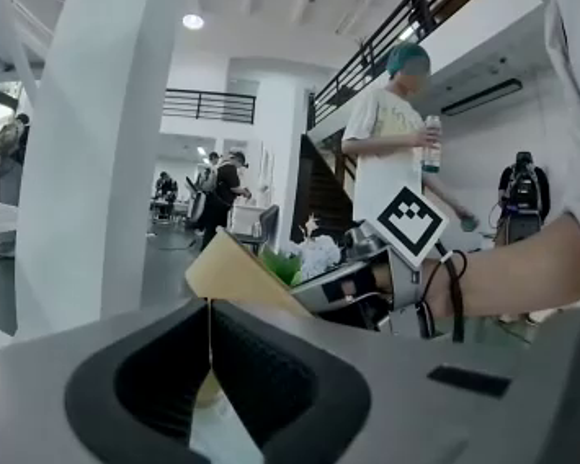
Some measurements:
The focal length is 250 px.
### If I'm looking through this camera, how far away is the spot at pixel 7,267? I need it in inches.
The spot at pixel 7,267 sits about 50.0 inches away.

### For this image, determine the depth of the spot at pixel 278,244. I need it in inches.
99.4 inches from the camera.

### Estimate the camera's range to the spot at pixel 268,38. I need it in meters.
The depth is 4.865 meters.

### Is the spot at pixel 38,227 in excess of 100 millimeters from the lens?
yes

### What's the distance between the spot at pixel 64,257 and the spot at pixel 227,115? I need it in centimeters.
That's roughly 570.3 centimeters.

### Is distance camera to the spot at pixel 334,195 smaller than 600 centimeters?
yes

